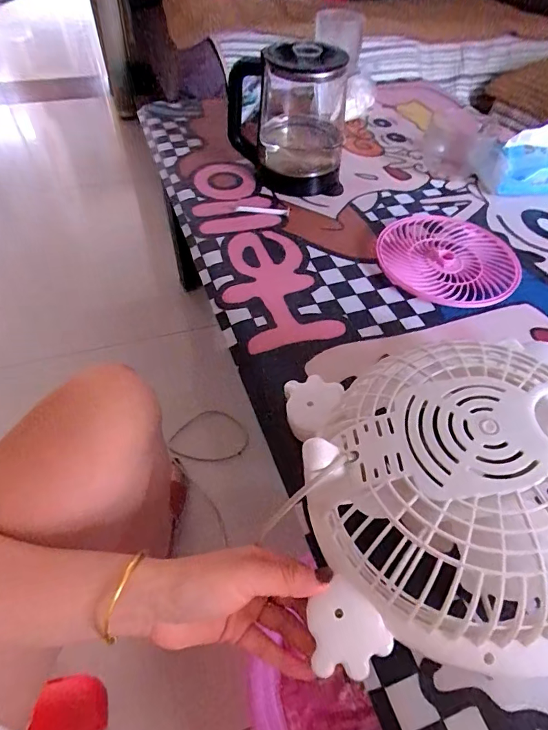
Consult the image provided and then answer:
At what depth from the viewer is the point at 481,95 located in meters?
1.319

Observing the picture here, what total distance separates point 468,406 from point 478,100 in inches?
58.36

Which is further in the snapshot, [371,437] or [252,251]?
[252,251]

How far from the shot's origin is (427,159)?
0.698 meters

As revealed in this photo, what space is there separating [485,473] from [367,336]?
26.6cm

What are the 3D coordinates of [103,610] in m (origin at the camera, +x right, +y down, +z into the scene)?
(-0.112, 0.162, 0.275)

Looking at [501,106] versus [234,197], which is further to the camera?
[501,106]

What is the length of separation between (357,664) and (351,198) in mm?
594

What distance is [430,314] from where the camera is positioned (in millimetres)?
501

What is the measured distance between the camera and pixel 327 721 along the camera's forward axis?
58.9 cm

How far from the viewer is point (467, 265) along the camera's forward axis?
0.544 meters

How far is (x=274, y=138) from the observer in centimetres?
66.0

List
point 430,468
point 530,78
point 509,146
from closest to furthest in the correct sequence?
point 430,468, point 509,146, point 530,78

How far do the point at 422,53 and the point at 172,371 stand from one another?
3.839ft

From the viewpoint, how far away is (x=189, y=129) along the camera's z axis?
0.763 m

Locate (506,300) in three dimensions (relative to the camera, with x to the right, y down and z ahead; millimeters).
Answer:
(284, -79, 509)

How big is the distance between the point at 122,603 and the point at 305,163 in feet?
2.004

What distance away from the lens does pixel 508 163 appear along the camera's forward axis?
2.116ft

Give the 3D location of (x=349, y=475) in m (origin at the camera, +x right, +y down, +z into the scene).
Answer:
(0.049, 0.070, 0.266)

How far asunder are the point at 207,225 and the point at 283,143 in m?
0.195

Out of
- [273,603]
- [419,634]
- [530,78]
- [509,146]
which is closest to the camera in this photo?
[419,634]

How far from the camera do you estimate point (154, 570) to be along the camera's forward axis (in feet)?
0.937

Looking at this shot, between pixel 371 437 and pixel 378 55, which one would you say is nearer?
pixel 371 437
